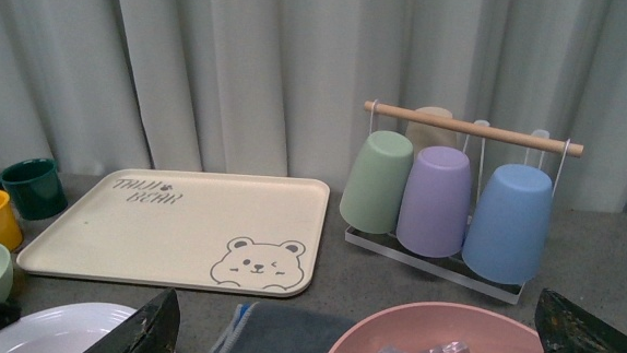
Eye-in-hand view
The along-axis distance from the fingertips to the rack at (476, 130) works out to 39.4 centimeters.
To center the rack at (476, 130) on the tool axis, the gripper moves 17.7 centimeters to the right and 10.7 centimeters down.
